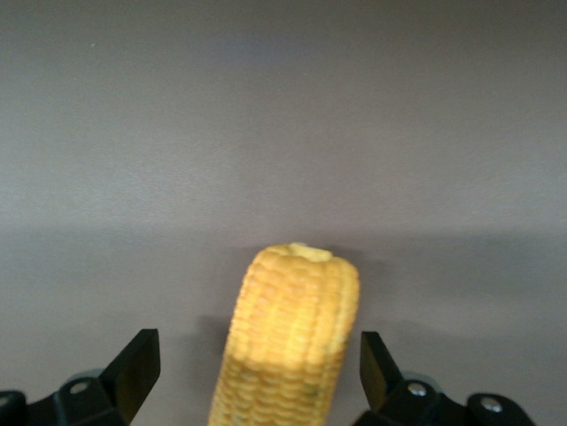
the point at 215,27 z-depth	18 centimeters
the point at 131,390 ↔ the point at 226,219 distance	9 centimeters
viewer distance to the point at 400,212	17 centimeters
